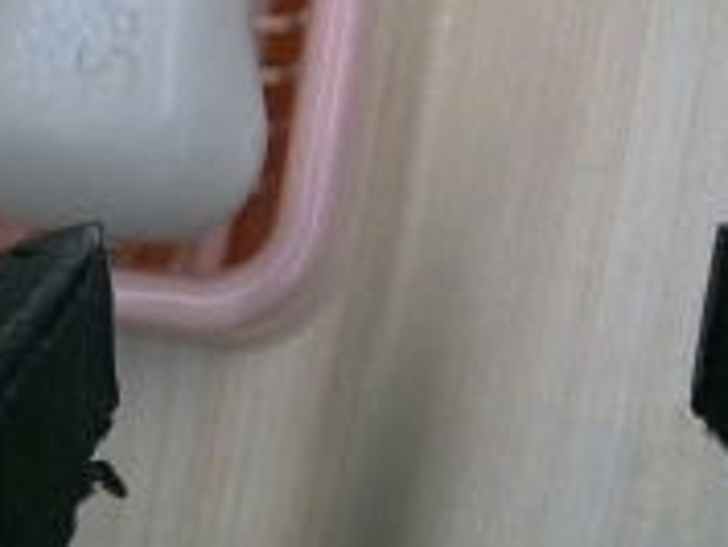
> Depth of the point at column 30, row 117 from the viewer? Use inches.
4.9
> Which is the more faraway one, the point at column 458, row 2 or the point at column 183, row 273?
point at column 458, row 2
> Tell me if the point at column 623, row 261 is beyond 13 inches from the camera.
no
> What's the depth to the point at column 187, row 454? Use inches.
6.4
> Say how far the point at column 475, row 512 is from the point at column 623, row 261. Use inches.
2.1
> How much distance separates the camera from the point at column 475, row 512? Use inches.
6.4
